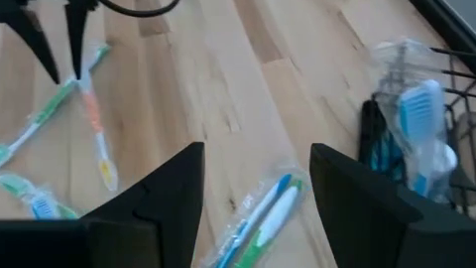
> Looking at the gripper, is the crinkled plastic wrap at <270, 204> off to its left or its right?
Right, judging by the image.
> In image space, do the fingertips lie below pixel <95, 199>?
No.
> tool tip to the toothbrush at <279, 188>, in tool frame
It's 35mm to the right, 120mm down and 148mm forward.
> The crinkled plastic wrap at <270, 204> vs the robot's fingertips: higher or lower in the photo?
In the photo, the crinkled plastic wrap at <270, 204> appears lower than the robot's fingertips.
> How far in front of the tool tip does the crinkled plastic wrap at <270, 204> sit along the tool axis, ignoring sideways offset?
137mm in the pointing direction.
